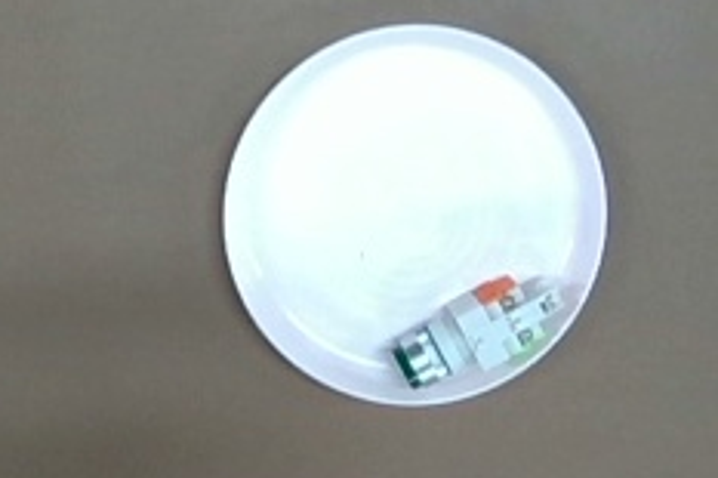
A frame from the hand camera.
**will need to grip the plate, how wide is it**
About 0.183 metres.

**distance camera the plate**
About 0.586 metres.

